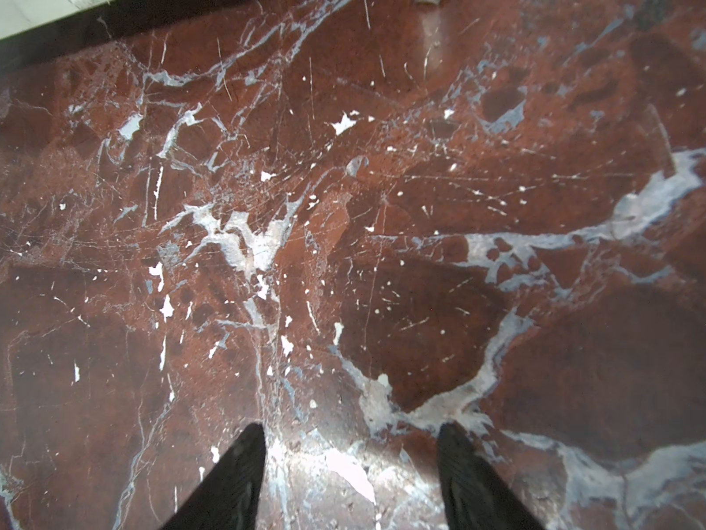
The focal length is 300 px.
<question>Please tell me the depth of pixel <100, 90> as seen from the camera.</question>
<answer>217 millimeters</answer>
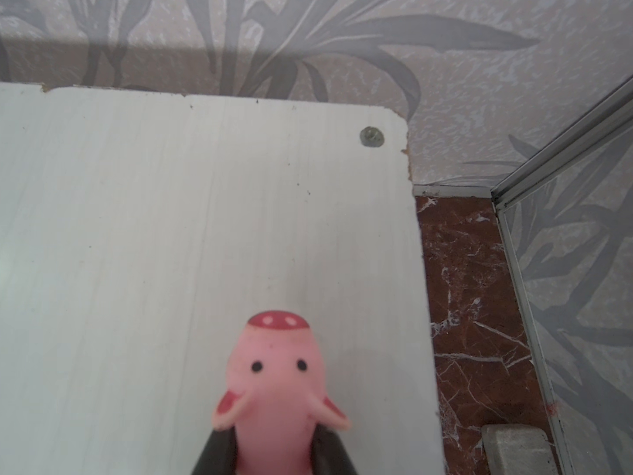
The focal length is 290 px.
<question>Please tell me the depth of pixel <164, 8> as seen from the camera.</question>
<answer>288 millimeters</answer>
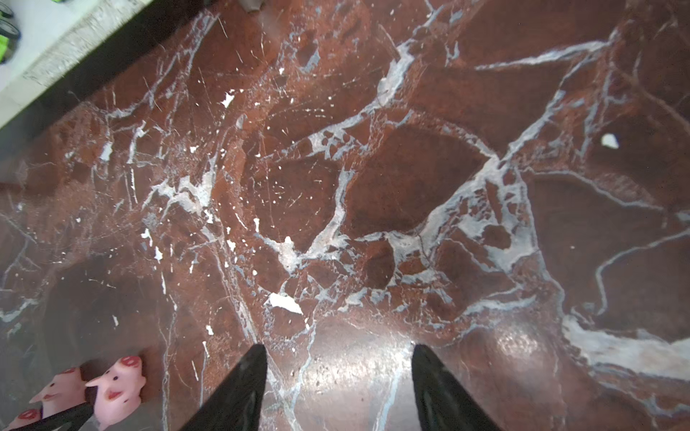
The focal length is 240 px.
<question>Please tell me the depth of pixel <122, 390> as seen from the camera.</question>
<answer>200 millimeters</answer>
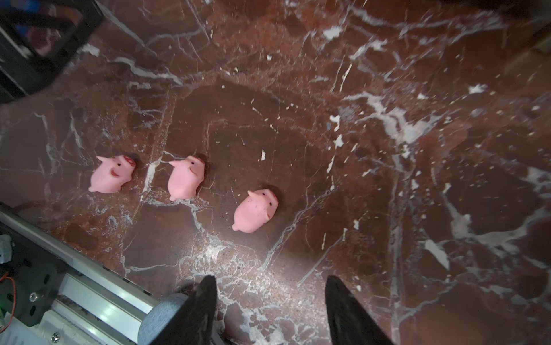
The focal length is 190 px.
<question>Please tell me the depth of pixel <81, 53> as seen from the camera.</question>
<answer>285 millimeters</answer>
